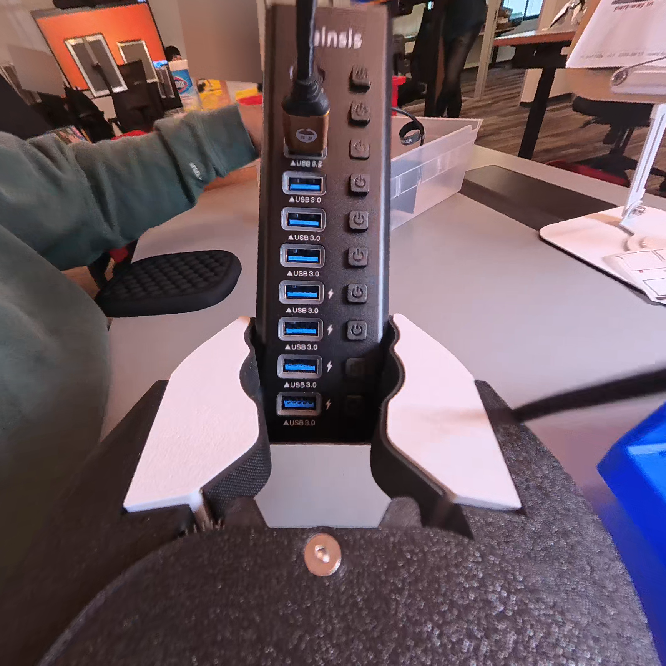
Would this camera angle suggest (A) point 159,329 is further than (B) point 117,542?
Yes

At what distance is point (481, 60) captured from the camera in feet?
15.521

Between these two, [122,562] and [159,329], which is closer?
[122,562]

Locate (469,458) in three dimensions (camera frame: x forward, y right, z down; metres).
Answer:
(0.070, 0.030, 0.028)

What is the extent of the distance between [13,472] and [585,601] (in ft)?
0.935

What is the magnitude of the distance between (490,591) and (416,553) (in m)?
0.011

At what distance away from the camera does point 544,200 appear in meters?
0.490

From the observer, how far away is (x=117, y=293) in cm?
38.2

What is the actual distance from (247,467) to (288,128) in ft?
0.347

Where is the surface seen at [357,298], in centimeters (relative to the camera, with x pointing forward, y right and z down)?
(11.2, 0.8, -1.2)

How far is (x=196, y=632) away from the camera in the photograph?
0.040m

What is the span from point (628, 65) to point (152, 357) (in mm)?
524

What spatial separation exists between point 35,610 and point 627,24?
504 millimetres

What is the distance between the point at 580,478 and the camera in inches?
7.76

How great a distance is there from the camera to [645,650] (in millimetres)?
44

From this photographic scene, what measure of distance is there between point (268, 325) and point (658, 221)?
1.726 feet

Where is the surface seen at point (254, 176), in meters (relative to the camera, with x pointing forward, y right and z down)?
(0.755, -0.196, -0.378)

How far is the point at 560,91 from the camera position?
13.806 feet

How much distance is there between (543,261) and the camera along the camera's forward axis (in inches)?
14.67

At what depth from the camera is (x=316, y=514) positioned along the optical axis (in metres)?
0.194
